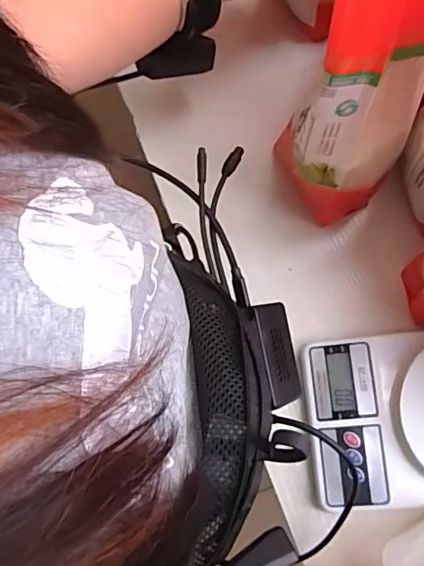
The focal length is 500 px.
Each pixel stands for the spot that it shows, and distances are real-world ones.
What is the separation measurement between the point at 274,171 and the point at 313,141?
0.408 feet

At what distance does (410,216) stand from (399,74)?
15.8cm

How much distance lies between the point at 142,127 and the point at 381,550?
455 mm

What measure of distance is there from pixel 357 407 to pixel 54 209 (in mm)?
334

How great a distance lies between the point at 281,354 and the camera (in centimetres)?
36.1

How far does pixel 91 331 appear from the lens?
0.625ft

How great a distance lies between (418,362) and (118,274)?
0.31 metres

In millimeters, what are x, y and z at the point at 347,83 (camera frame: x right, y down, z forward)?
(90, -131, 331)

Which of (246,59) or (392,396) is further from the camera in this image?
(246,59)

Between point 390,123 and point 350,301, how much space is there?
0.17m

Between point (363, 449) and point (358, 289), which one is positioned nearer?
point (363, 449)

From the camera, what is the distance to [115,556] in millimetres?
172

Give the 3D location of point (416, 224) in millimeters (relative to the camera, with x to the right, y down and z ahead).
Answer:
(196, -55, 470)

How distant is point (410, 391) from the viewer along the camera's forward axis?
421mm

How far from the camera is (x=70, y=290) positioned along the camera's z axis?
0.18 metres

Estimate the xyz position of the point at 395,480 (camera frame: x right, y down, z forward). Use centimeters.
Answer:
(15.5, 16.7, 40.8)

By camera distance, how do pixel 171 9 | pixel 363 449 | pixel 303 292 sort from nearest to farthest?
1. pixel 171 9
2. pixel 363 449
3. pixel 303 292

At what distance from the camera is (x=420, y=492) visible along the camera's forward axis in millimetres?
401

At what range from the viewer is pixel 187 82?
53.3 cm

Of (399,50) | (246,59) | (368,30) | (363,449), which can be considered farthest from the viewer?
(246,59)

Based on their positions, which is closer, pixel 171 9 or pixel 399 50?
pixel 399 50

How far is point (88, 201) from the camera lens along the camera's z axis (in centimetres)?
20.1

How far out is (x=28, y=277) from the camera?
17.3cm
